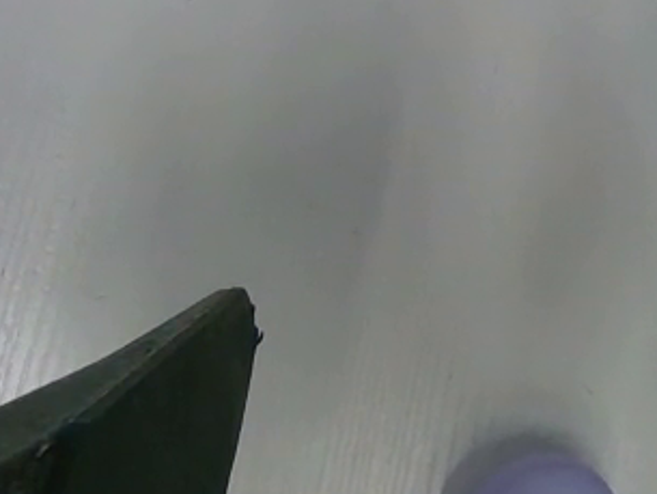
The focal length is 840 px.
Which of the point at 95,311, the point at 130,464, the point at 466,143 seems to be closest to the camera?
the point at 130,464

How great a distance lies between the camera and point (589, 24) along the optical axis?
0.25 meters

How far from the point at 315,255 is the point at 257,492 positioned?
64mm

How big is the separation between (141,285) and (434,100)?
9.5cm

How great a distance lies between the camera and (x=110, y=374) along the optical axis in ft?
0.36

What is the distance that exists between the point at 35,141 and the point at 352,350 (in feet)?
0.32

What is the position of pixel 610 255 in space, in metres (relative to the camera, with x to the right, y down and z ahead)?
(0.088, 0.003, 0.253)

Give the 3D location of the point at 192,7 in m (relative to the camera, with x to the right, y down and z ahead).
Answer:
(-0.036, -0.064, 0.231)

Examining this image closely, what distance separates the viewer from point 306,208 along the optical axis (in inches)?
9.26

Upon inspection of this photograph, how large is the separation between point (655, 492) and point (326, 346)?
0.379 feet

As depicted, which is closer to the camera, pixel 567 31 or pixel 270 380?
pixel 270 380

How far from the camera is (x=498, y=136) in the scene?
247 mm

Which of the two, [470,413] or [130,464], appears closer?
[130,464]

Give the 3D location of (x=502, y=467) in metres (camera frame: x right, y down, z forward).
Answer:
(0.051, 0.064, 0.243)

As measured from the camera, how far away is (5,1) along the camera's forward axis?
0.22 meters

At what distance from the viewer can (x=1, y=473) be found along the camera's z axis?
0.08m

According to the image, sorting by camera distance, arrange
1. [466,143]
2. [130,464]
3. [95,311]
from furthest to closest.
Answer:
[466,143] → [95,311] → [130,464]

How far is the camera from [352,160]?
0.781ft

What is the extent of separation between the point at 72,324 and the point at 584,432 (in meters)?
0.15

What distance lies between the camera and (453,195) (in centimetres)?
24.4

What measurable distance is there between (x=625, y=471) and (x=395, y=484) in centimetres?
7.4

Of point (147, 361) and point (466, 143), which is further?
point (466, 143)

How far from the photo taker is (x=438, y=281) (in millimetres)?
242
